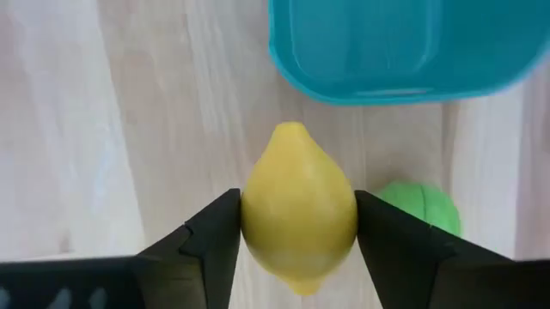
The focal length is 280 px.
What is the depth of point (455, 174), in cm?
16.9
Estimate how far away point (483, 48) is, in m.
0.119
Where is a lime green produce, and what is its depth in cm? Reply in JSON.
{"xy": [418, 198], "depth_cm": 14.0}
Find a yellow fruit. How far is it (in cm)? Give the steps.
Location: (298, 206)
Edges: (253, 170), (348, 252)
Span in pixels = √((348 - 253)² + (252 - 170)²) = 125 px
Actual span ≈ 4.4 cm
Depth = focal length · actual span / span in pixels = 280 · 4.4 / 125 = 9.9 cm
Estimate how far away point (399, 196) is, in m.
0.145
